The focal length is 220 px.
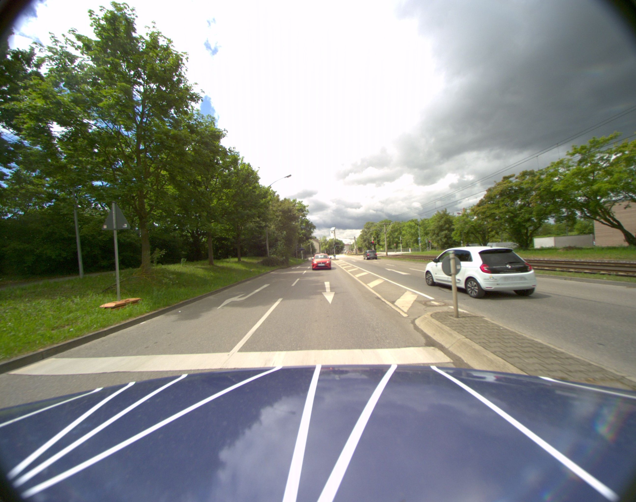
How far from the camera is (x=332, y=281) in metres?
12.5

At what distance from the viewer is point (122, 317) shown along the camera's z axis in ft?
18.7

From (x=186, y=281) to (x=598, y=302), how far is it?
14955 millimetres

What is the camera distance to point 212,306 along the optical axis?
771cm

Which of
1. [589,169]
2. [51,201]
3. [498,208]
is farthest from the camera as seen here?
[498,208]

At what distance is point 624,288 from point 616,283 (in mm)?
629

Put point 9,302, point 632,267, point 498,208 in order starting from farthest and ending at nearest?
point 498,208, point 632,267, point 9,302

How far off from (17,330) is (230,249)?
33.5 m

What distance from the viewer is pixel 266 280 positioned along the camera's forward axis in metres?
14.4

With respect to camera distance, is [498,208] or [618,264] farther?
[498,208]

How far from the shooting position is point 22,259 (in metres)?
12.4

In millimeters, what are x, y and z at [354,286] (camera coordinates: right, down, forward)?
(1664, 1531, 10492)

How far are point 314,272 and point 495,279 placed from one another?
44.3ft

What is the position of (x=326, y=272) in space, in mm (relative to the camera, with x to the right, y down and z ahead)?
(548, 1536, 17725)

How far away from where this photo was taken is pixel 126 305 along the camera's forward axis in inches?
250

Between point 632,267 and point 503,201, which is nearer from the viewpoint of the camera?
point 632,267

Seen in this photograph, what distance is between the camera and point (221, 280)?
12633 mm

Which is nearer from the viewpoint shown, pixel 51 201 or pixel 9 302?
pixel 9 302

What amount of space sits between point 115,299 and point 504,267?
33.9 feet

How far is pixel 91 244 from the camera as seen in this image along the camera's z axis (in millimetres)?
13144

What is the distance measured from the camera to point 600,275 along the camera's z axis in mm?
9739

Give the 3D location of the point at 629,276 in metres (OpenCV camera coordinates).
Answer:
(13.58, 1.02, 9.78)

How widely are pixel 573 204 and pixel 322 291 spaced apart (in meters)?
23.5
